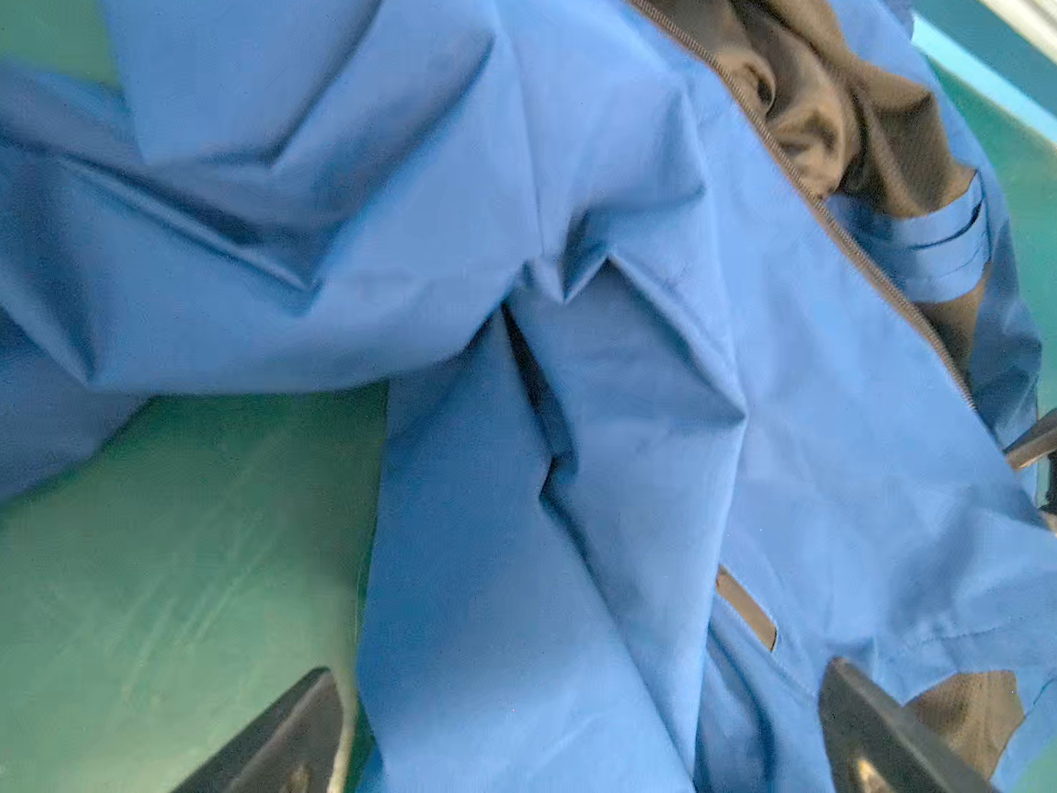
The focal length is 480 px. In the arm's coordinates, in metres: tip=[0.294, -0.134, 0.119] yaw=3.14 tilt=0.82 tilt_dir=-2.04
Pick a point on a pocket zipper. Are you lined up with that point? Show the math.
Pocket zipper: at (744, 608)
Spot straight below the gripper: (448, 612)
Gap right in the image ≈ 0.125 m
Gap up in the image ≈ -0.003 m
Image right, in the arm's axes = (cos(yaw), sin(yaw)) = (cos(3.14), sin(3.14)) = (-1.000, 0.002)
Image up, in the arm's axes = (-sin(yaw), cos(yaw)) = (-0.002, -1.000)
Move = gap right × image right + gap up × image up = 0.125 × (-1.000, 0.002) + (-0.003) × (-0.002, -1.000) = (-0.125, 0.003) m
New position = tip + move = (0.294, -0.134) + (-0.125, 0.003) = (0.169, -0.131) m
Length of the move = √((-0.125)² + 0.003²) = 0.125 m
Lined up (within 0.02 m)? 0.125 ≥ 0.02, so no
